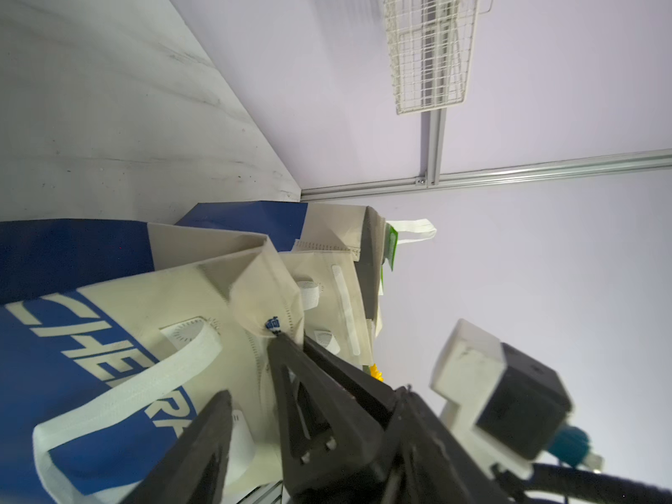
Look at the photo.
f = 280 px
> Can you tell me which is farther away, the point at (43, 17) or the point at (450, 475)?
the point at (43, 17)
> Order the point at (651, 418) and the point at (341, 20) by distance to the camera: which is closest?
the point at (341, 20)
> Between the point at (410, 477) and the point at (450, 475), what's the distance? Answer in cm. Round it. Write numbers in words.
three centimetres
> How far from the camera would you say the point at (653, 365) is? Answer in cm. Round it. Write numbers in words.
sixty-one centimetres
